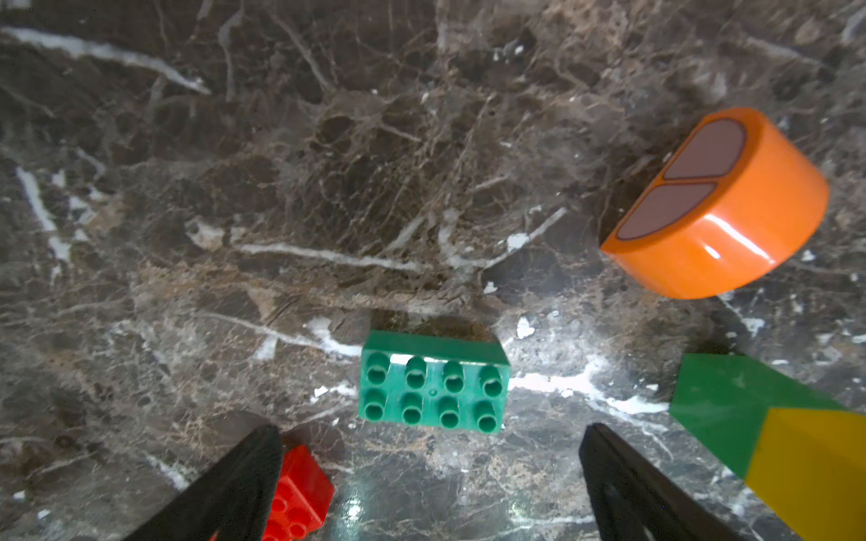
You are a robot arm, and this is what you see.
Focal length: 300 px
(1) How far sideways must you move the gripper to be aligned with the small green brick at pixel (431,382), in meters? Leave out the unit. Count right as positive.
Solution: 0.001
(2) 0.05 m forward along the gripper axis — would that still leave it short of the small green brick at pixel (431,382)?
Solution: no
